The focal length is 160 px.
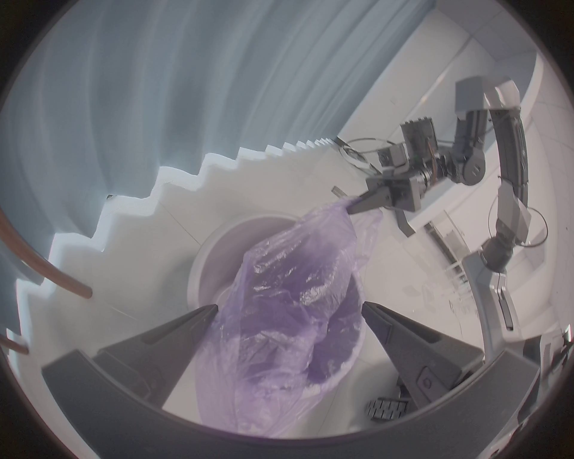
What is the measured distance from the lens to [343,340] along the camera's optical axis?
157 millimetres

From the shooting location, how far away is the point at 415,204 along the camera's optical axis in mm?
172

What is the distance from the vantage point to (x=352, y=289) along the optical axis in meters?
0.213

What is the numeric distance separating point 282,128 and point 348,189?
2.084ft

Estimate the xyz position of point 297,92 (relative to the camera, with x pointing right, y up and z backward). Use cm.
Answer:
(5.3, 66.0, -59.0)

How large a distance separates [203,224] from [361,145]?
7.135 ft

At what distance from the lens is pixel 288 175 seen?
2.640ft

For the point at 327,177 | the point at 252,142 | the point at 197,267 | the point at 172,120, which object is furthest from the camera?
the point at 327,177

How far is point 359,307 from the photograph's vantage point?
19.1cm

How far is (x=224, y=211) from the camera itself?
48.4 cm

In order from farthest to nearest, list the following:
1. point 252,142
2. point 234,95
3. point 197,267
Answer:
point 252,142
point 234,95
point 197,267

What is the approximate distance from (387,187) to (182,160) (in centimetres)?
55.8

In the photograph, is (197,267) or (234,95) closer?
(197,267)

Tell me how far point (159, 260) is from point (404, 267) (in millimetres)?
1191

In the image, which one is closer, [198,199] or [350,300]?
[350,300]

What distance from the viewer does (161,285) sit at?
0.912ft

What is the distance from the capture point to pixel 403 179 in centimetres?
17.5

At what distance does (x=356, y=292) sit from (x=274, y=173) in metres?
0.685

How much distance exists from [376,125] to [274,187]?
6.217 feet

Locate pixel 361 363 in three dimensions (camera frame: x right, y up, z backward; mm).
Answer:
(236, -419, -359)

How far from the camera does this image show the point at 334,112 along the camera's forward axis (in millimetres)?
1134

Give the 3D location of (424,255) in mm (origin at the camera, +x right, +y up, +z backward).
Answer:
(1304, -241, -1148)

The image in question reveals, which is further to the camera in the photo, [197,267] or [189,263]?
[189,263]
